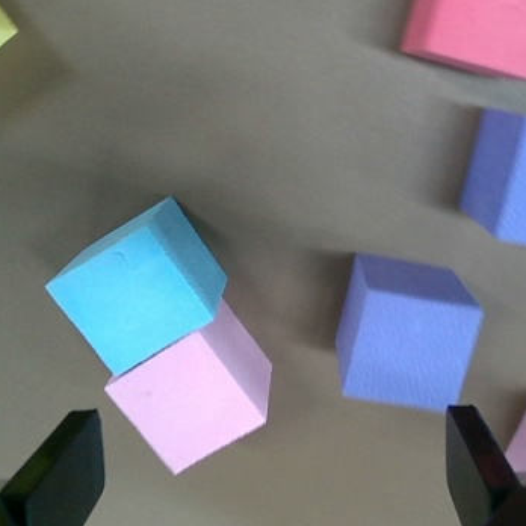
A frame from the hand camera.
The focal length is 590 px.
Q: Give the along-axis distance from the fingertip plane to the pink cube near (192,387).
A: 5.2 in
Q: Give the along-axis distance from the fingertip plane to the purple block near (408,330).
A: 5.1 in
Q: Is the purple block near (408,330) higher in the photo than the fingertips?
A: yes
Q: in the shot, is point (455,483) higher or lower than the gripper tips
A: lower
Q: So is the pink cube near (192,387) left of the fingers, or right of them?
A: left
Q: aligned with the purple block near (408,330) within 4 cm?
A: no
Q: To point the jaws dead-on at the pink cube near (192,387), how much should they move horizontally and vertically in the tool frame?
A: 2.0 in to the left, 2.0 in down
